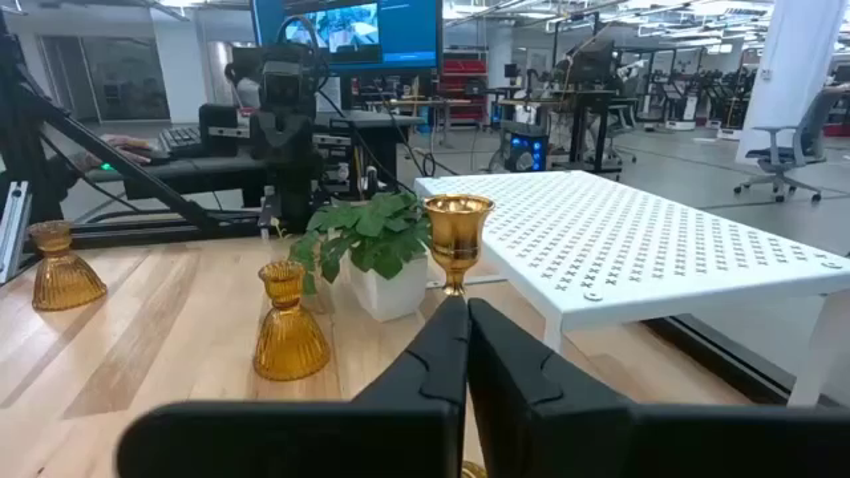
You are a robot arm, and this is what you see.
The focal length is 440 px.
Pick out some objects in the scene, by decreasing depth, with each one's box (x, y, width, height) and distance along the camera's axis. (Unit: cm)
computer monitor: [566, 39, 48, 45], 415.3 cm
gray office chair: [734, 85, 116, 117], 389.9 cm
keyboard: [159, 127, 46, 32], 104.5 cm
computer monitor: [251, 0, 191, 73], 104.0 cm
amber glass candle holder: [28, 220, 80, 91], 49.2 cm
green potted plant: [290, 193, 140, 127], 40.4 cm
amber glass candle holder: [254, 262, 75, 119], 38.2 cm
white perforated metal table: [416, 171, 434, 234], 29.4 cm

